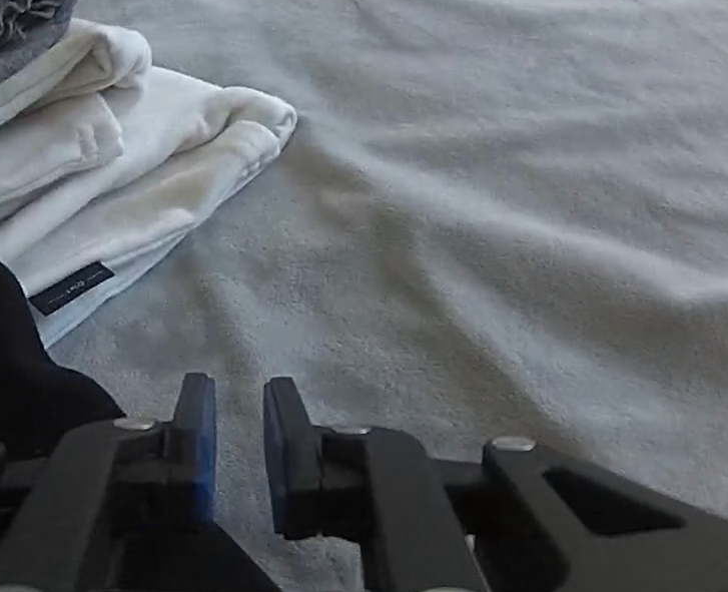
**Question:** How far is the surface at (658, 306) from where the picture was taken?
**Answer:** Around 20.3 centimetres

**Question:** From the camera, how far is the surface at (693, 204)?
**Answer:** Around 23.0 centimetres

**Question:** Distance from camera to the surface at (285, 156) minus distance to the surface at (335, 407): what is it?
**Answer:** Around 6.5 centimetres

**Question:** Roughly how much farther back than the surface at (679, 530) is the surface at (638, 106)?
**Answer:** Around 19.3 centimetres

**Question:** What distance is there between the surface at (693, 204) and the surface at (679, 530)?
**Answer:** Around 18.4 centimetres

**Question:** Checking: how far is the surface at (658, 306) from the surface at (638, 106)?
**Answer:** Around 9.7 centimetres

